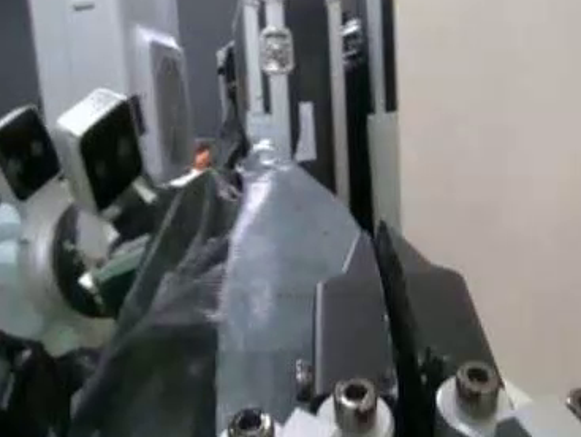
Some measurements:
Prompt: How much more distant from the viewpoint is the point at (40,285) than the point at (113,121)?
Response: About 7.9 cm

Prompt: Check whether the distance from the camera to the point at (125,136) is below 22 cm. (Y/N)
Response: N

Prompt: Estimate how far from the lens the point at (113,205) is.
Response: About 32.9 cm

